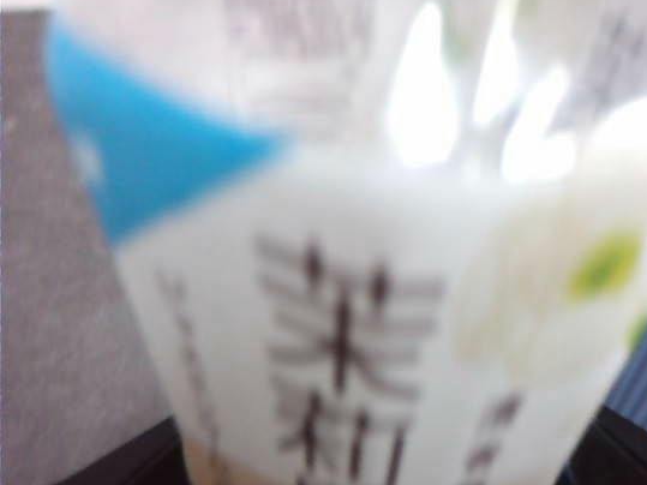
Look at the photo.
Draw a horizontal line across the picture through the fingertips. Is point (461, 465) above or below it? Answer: below
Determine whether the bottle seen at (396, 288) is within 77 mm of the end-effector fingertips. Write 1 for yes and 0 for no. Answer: 1
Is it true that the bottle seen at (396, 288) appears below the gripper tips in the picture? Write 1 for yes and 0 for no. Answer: 0
